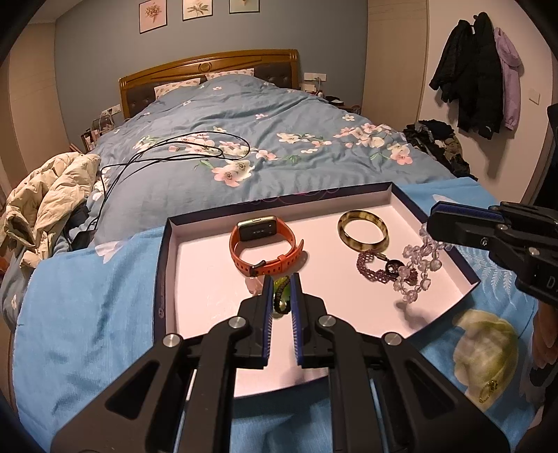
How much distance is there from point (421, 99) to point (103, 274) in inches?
87.69

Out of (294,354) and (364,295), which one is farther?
(364,295)

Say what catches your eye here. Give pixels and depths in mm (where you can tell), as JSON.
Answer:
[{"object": "purple beaded bracelet", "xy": [375, 270]}, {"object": "cream jacket", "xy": [52, 194]}, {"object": "dark-rimmed tray", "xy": [205, 275], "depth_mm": 199}, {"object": "clear crystal bead bracelet", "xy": [414, 275]}, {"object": "small gold trinket", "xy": [489, 396]}, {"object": "amber bangle", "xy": [362, 230]}]

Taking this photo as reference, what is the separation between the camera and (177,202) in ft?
1.29

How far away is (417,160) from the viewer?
600 millimetres

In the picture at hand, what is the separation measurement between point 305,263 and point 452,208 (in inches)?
5.70

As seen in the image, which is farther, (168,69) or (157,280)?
(168,69)

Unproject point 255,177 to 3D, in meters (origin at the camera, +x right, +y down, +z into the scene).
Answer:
(-0.061, -0.119, 0.523)

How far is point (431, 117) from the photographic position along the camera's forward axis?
1.34 meters

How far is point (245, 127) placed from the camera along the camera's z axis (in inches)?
34.08

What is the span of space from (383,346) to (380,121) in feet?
8.33

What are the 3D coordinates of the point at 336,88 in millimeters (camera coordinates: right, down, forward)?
(650, -1575, 2046)

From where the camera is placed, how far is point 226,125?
2.755ft

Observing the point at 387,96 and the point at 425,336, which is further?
the point at 387,96

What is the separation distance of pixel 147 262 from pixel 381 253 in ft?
0.86

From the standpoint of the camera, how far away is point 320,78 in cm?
193.3

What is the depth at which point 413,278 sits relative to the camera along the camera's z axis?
190 millimetres

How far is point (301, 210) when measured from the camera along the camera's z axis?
0.26m
